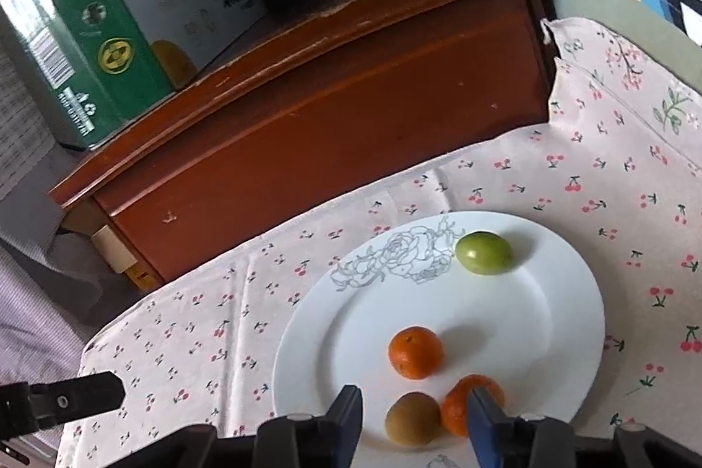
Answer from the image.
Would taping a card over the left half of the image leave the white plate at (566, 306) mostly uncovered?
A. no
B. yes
B
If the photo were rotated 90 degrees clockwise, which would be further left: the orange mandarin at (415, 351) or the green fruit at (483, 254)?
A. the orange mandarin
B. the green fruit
A
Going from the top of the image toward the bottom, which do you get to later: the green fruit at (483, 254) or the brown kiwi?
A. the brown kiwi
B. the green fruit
A
